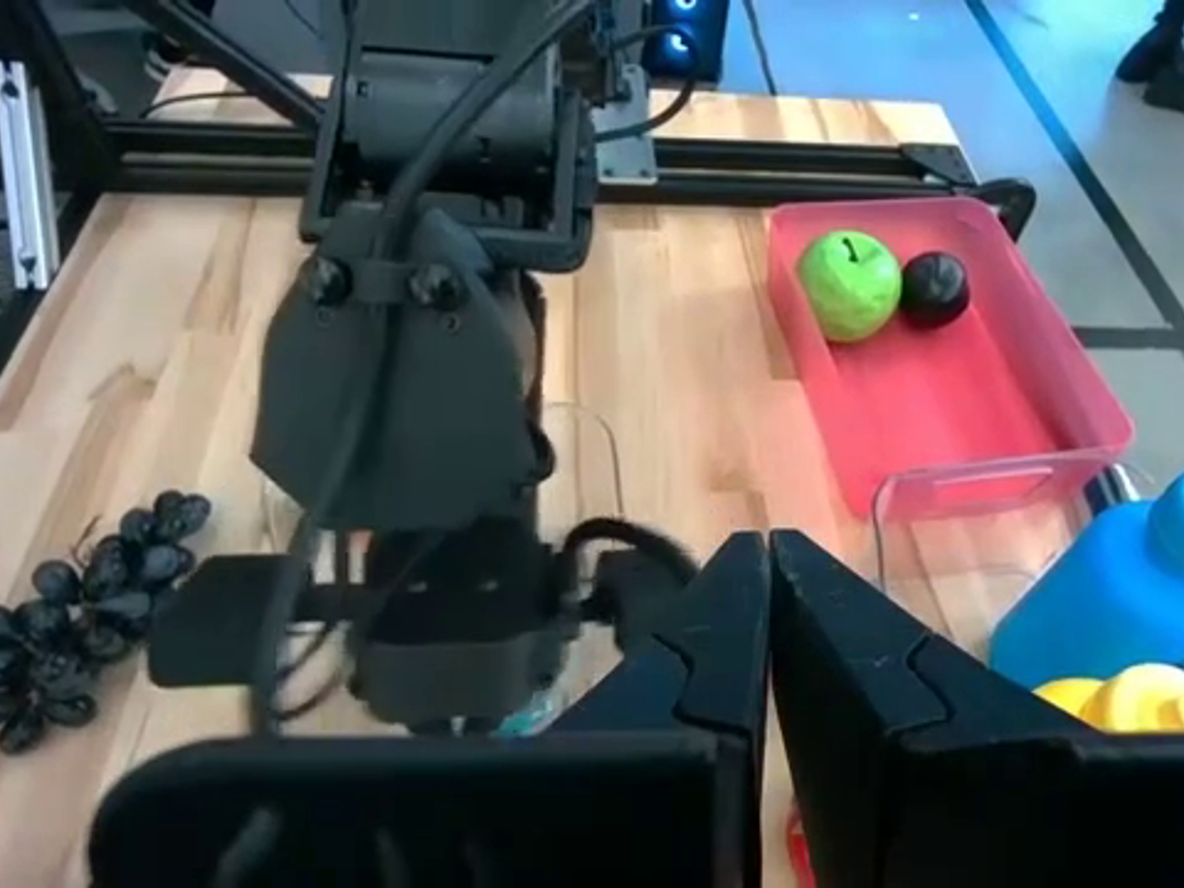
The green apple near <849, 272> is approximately 7.2 cm in width.
